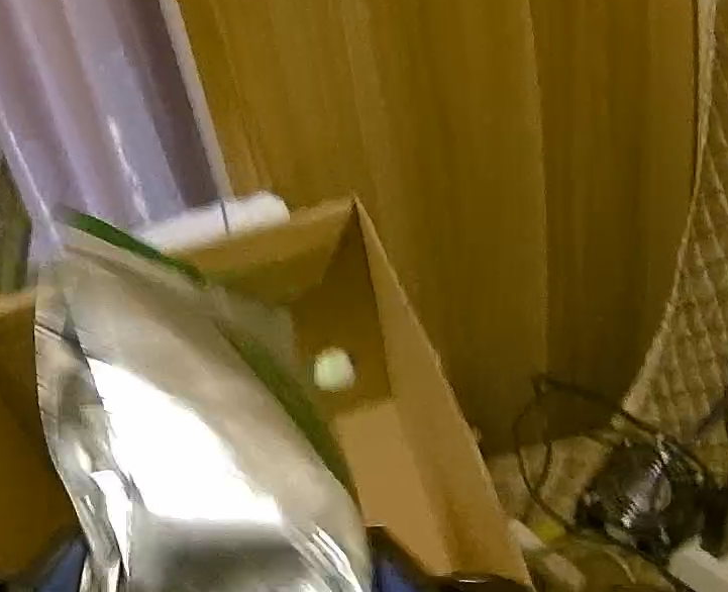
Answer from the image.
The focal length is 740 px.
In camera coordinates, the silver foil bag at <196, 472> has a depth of 11 cm.
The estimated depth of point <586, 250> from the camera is 81 cm.
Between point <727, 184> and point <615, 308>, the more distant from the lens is point <615, 308>.
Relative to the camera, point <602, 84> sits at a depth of 71 cm.
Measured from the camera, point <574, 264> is 81 cm away.
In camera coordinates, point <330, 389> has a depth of 41 cm.
